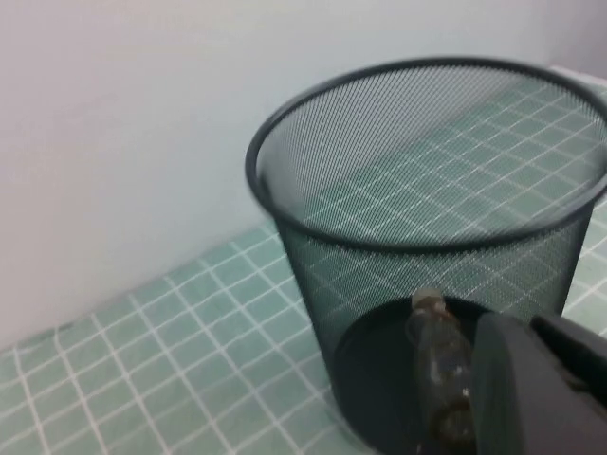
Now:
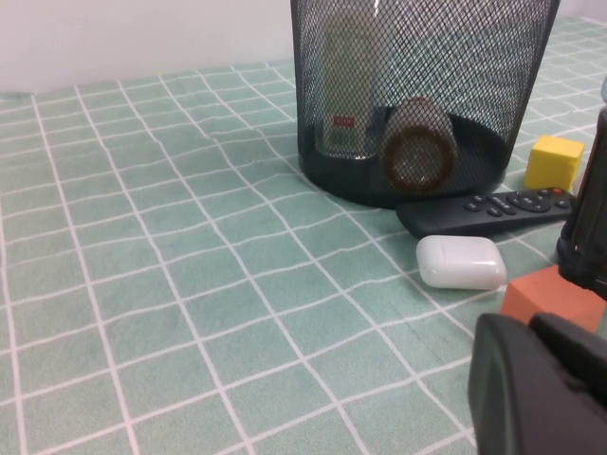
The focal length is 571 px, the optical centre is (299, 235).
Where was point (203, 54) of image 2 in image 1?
[204, 238]
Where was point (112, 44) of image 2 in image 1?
[118, 265]
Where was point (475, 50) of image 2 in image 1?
hidden
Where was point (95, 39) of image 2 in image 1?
[101, 267]
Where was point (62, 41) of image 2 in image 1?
[70, 281]
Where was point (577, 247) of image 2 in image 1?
out of view
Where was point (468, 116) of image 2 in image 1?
hidden
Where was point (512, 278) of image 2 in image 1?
out of view
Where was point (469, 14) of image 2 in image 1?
hidden
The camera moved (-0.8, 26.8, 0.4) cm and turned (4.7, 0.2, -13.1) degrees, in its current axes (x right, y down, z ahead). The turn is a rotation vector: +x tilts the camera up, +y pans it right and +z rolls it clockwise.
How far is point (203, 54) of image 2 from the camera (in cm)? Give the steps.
Match in image 1: (204, 238)
Lens distortion: small
Corrected for the turn = (204, 238) rotated by (-4.7, -0.2, 13.1) degrees = (198, 263)
Shift in y = 263 − 54 = 209 px
Pixels from centre = 263 − 235 = 28 px
Depth = (focal length × move down − pixels from centre × move ahead) ÷ shift = (571 × 26.8 − 28 × 0.4) ÷ 209 = (15302.8 − 11.2) ÷ 209 = 15291.6 ÷ 209 = 73.2 cm
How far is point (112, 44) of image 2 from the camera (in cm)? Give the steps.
Match in image 1: (118, 265)
Lens distortion: small
Corrected for the turn = (118, 265) rotated by (-4.7, -0.2, 13.1) degrees = (108, 269)
Shift in y = 269 − 44 = 225 px
Pixels from centre = 269 − 235 = 34 px
Depth = (focal length × move down − pixels from centre × move ahead) ÷ shift = (571 × 26.8 − 34 × 0.4) ÷ 225 = (15302.8 − 13.6) ÷ 225 = 15289.2 ÷ 225 = 68.0 cm
